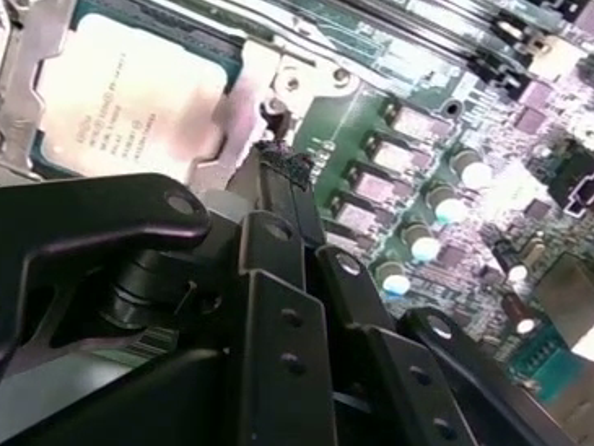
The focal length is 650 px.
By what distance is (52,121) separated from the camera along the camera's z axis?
0.530 ft

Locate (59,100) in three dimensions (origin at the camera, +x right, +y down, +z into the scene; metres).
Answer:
(-0.061, -0.031, 0.159)

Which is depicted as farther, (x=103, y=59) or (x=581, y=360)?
(x=581, y=360)

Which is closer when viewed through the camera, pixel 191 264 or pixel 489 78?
pixel 191 264

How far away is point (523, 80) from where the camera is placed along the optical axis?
15.9 centimetres

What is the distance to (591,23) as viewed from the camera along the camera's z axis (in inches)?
6.03

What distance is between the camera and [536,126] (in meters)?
0.184

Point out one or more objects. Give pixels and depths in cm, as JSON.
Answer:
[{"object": "cpu cover", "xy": [13, 36], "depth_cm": 15.1}]

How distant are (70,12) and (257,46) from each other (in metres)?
0.045

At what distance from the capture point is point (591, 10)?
0.151 meters

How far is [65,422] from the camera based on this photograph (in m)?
0.067

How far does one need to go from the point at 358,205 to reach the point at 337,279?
0.224 feet

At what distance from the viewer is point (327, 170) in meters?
0.185

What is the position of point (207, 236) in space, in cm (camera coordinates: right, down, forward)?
(-1.6, 0.2, 11.5)

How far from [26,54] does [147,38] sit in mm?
31

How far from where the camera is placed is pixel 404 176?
18.7 cm

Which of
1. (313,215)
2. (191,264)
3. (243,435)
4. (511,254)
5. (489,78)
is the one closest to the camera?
(243,435)

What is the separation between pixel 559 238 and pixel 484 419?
0.113 meters
